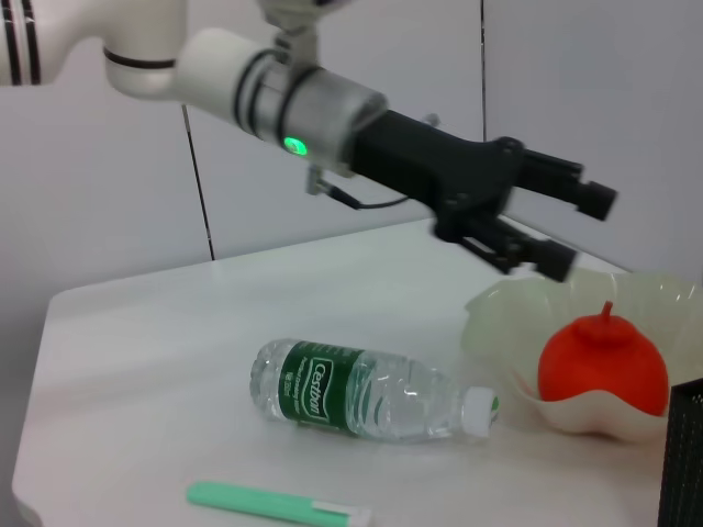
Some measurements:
Guess how far point (x=26, y=325) is from the lens. Answer: 83.8cm
Guess how far point (x=350, y=280) is from the lens. Answer: 77.2cm
Guess how far point (x=684, y=36) is from the lens. Answer: 58.6cm
Guess how far point (x=386, y=313) is from the lens. Answer: 68.1cm
Guess how far point (x=163, y=34) is from the lens. Answer: 44.0cm
